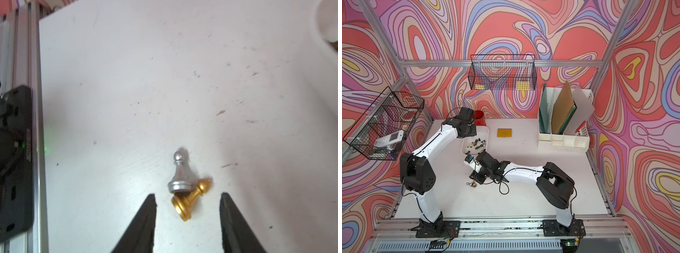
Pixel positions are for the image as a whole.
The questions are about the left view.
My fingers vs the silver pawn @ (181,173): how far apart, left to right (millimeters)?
left 10
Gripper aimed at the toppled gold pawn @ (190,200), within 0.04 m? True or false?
false
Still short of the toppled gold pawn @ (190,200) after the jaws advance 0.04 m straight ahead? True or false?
true
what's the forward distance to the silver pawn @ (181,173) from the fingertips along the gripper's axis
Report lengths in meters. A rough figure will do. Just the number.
0.08
